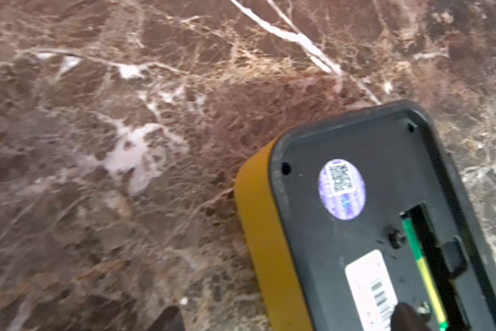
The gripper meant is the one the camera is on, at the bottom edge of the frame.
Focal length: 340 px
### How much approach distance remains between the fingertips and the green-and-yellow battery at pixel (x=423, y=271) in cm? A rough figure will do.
4 centimetres

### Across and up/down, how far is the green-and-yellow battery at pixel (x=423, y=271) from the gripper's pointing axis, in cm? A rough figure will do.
6 centimetres right, then 3 centimetres down

